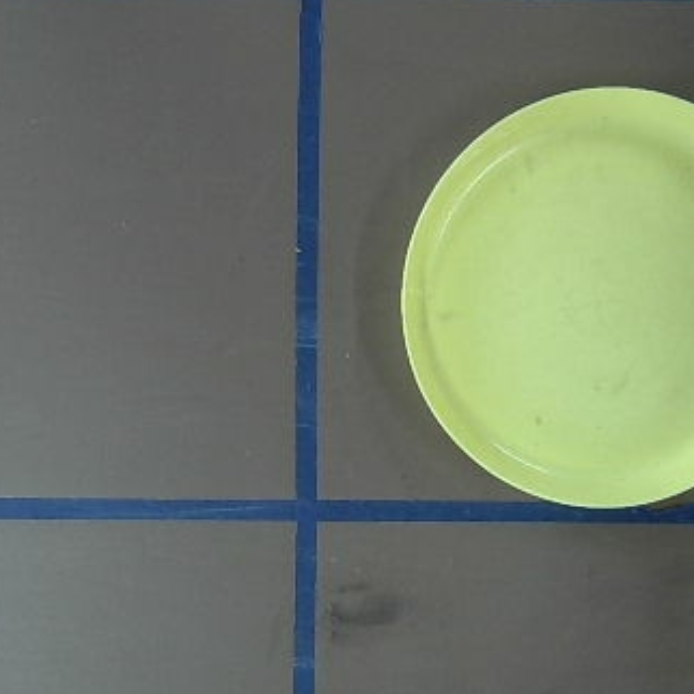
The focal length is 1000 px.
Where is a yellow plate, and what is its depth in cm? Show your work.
Pixel: (608, 283)
Endpoints: (607, 89), (607, 505)
Apparent size = 505 − 89 = 416 px
Actual size ≈ 18.6 cm
Depth = focal length × actual size / apparent size = 1000 × 18.6 / 416 = 44.7 cm
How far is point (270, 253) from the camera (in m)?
0.458
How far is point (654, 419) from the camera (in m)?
0.463
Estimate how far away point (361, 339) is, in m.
0.462
